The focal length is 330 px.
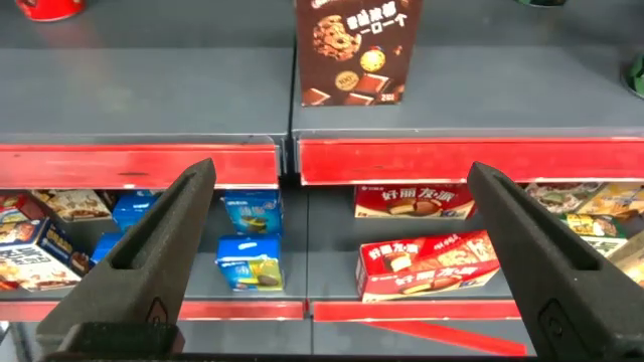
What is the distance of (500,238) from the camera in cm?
10.1

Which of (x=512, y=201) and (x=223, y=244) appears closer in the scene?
(x=512, y=201)

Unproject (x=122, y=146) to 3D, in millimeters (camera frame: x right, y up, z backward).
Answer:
(-179, 32, -296)

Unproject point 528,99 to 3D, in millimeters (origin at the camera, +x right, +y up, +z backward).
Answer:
(211, 83, -327)

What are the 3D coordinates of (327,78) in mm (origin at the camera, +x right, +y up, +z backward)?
(8, 99, -315)

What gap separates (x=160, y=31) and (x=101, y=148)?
0.634 ft

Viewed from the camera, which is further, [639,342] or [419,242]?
[419,242]

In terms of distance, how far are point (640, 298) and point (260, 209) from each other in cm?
56.0

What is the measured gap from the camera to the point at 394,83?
32.2 cm

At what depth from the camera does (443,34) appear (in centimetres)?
40.5

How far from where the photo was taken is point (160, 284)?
0.080 metres

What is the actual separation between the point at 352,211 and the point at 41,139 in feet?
1.846

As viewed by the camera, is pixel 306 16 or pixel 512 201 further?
pixel 306 16

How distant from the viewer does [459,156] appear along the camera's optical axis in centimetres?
30.8

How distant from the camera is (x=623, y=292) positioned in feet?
0.227

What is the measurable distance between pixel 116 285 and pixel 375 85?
0.295 metres

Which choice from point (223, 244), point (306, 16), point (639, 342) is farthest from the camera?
point (223, 244)

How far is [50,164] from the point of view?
296mm

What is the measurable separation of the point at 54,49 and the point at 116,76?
99 mm

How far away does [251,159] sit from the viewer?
30.9cm

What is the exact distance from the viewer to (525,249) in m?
0.088

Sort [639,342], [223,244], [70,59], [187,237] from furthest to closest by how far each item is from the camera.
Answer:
1. [223,244]
2. [70,59]
3. [187,237]
4. [639,342]

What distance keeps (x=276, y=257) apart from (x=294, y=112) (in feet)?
0.953
